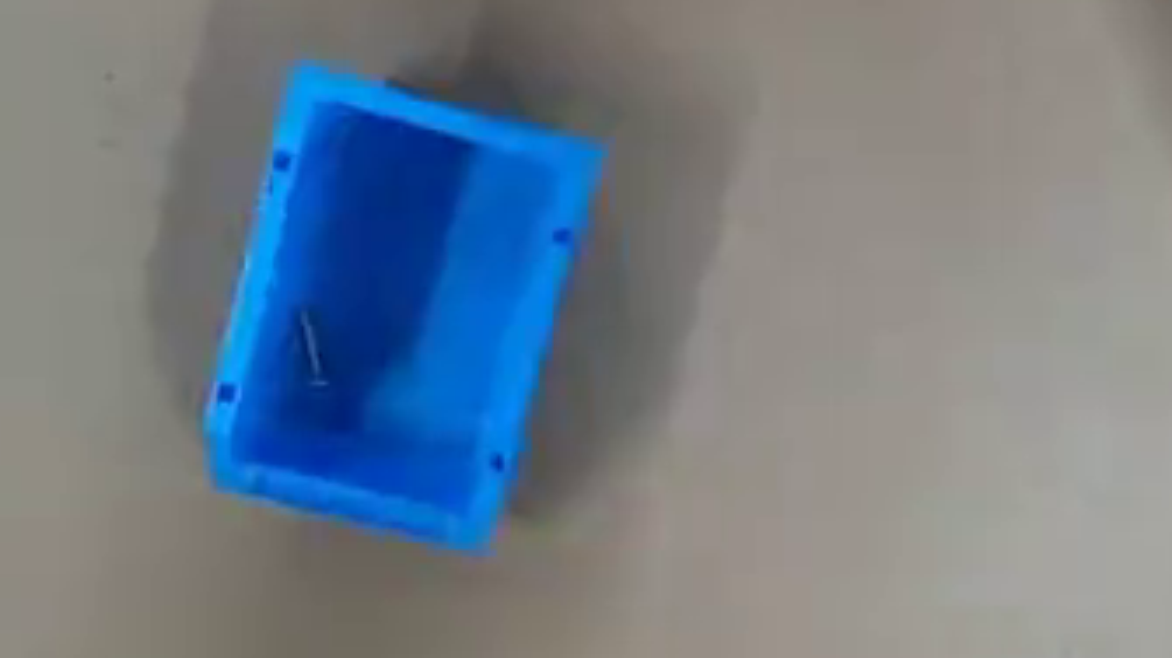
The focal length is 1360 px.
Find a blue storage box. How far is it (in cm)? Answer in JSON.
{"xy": [397, 313], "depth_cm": 57.0}
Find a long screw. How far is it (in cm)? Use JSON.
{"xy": [309, 344], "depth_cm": 56.1}
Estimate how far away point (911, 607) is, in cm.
60.2
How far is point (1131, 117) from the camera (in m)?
0.573
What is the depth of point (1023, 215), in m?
0.578
